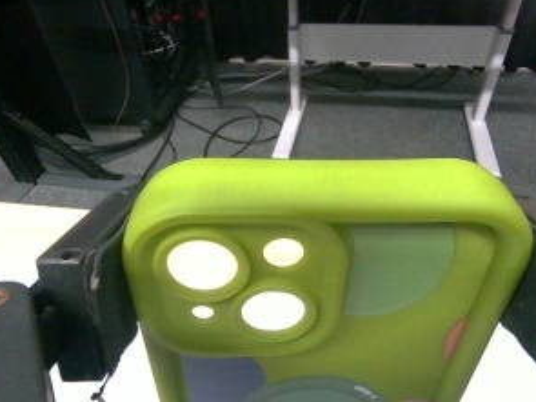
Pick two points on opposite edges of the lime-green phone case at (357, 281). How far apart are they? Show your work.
Actual size ≈ 7.3 cm
Opposite edges: (129, 281), (516, 281)
Size in the image = 516 − 129 = 387 px
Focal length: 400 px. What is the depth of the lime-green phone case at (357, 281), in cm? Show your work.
Depth = focal length × actual size / size in the image = 400 × 7.3 / 387 = 7.5 cm
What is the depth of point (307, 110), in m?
1.79
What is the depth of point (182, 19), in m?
1.87
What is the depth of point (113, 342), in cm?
7.3
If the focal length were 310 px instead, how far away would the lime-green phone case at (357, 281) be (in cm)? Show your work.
Depth = focal length × actual size / size in the image = 310 × 7.3 / 387 = 5.8 cm
